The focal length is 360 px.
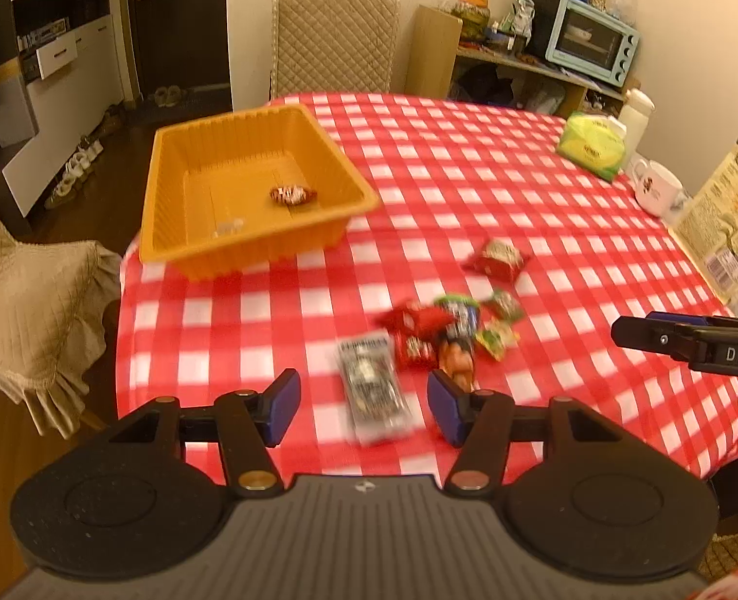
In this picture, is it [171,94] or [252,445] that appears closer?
[252,445]

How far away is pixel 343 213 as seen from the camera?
31.1 centimetres

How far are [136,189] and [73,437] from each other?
133.8 centimetres

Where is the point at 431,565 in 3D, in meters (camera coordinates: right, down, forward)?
(0.009, 0.038, 0.041)

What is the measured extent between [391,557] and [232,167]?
0.510 m

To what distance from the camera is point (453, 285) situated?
364 mm

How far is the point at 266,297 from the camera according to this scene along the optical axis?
1.084ft

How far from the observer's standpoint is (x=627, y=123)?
0.570 meters

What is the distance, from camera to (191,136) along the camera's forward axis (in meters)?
0.421

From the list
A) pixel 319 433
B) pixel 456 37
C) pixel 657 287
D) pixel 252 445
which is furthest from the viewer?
pixel 456 37

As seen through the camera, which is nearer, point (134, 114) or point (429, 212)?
point (429, 212)

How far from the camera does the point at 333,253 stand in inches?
14.54

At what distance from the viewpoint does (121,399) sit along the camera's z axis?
26.3 cm

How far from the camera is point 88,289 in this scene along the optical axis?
78.3cm

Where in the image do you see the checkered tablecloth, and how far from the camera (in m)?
(544, 214), 0.470 m

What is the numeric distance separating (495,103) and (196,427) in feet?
5.155

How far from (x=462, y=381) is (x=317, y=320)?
13.6 cm

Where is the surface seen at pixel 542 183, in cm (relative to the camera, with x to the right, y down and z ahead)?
(28.7, -18.9, 52.9)
